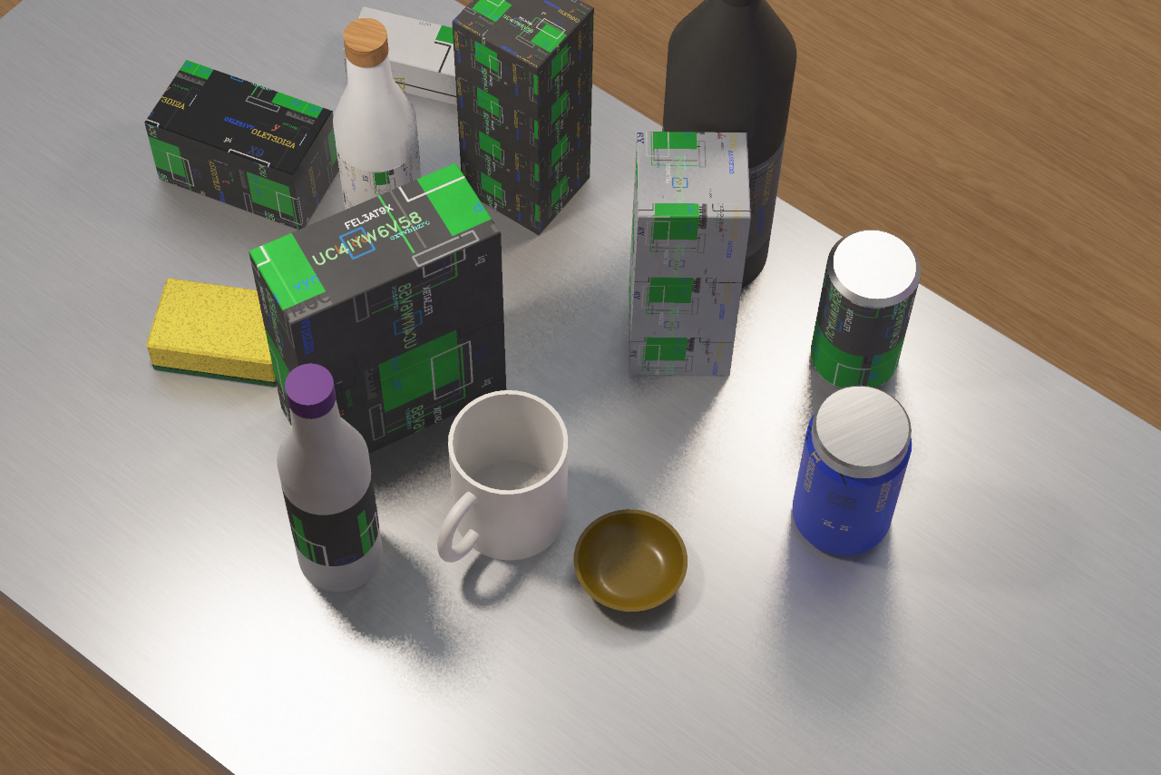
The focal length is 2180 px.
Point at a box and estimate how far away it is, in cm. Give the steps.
Pixel: (524, 103)
Edges: (458, 117), (590, 117)
Span in the image = 590 - 458 = 132 px
Actual span ≈ 10.0 cm
Distance = focal length × actual span / span in the image = 2180 × 10.0 / 132 = 165.2 cm
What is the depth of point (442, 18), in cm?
180.1
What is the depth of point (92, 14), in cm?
179.9
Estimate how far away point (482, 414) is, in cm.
151.3
